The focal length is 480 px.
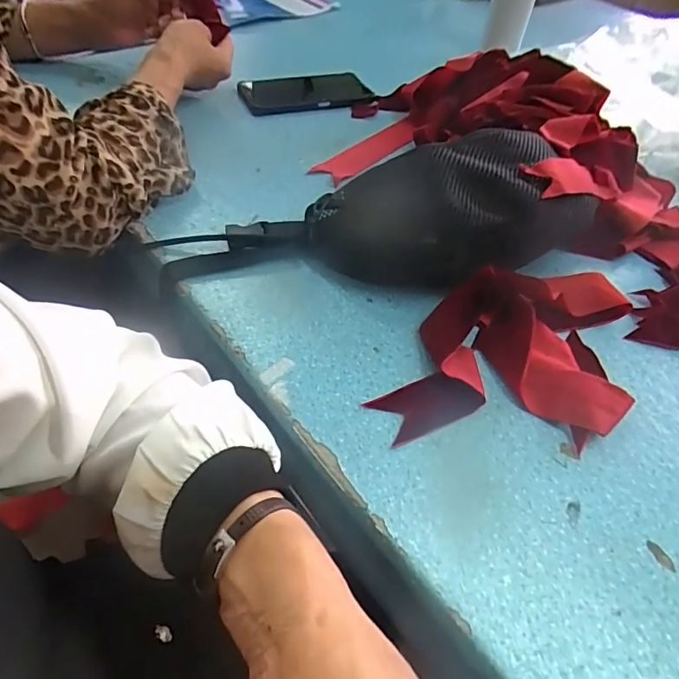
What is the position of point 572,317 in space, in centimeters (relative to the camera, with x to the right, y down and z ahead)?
(19.5, -1.8, 40.3)

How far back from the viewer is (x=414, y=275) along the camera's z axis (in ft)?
1.286

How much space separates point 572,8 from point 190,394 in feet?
4.100

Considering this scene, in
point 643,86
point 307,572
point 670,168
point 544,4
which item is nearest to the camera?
point 307,572

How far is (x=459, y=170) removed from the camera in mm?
389

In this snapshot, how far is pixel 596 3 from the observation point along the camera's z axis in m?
1.070

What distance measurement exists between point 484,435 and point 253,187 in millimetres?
333

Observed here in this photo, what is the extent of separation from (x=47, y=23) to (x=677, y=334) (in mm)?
777

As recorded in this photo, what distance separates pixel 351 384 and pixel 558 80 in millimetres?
417

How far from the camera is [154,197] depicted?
435mm

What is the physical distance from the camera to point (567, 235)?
0.401m

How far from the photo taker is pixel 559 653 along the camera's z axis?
0.811 ft

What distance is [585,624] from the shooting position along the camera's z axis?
258 mm

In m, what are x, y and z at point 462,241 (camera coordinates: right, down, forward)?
(0.095, -0.077, 0.375)

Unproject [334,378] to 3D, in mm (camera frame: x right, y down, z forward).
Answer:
(-3, 28, 345)

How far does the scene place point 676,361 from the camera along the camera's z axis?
388 millimetres

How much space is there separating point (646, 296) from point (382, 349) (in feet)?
0.811

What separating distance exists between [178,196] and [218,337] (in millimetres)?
171

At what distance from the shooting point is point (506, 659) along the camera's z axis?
24.3 centimetres

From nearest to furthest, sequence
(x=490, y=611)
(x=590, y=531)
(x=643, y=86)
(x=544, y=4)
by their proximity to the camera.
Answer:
(x=490, y=611)
(x=590, y=531)
(x=643, y=86)
(x=544, y=4)

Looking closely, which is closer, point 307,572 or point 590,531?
point 307,572

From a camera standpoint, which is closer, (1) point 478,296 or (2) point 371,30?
(1) point 478,296

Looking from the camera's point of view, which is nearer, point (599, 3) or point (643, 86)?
point (643, 86)
